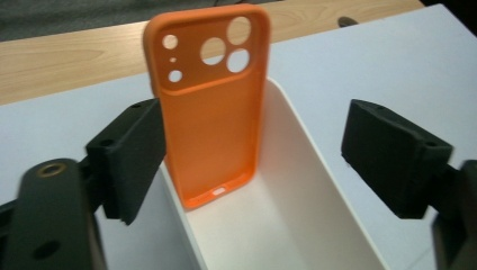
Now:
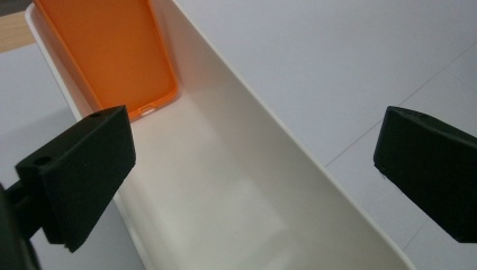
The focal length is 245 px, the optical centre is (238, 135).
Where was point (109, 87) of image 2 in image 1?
[191, 172]
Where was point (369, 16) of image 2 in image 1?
[434, 99]
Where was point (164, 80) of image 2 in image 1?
[243, 163]
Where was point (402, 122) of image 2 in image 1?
on the gripper
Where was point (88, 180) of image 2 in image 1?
on the gripper
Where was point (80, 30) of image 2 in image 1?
[185, 125]
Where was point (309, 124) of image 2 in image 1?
[375, 227]
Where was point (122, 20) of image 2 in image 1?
[227, 114]
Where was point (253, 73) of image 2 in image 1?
[323, 156]
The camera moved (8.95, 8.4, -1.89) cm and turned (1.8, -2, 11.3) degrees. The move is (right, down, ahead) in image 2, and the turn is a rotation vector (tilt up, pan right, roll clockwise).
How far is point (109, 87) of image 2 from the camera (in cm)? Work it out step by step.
Match in image 1: (191, 172)
Lens distortion: small
Corrected for the turn = (191, 172) rotated by (-1.8, 2, -11.3) degrees = (208, 187)
Parallax in y = 187 - 87 = 100 px
Pixels from centre = 187 - 135 = 52 px
Depth = (focal length * move down - pixels from centre * move ahead) / parallax = (245 * 8.4 - 52 * (-1.89)) / 100 = (2058 - (-98.28)) / 100 = 2156.28 / 100 = 21.6 cm
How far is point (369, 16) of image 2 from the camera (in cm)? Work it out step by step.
Match in image 1: (434, 99)
Lens distortion: small
Corrected for the turn = (434, 99) rotated by (-1.8, 2, -11.3) degrees = (437, 67)
Parallax in x = 437 - 369 = 68 px
Pixels from centre = 437 - 238 = 199 px
Depth = (focal length * move right - pixels from centre * move ahead) / parallax = (245 * 8.95 - 199 * (-1.89)) / 68 = (2192.75 - (-376.11)) / 68 = 2568.86 / 68 = 37.8 cm
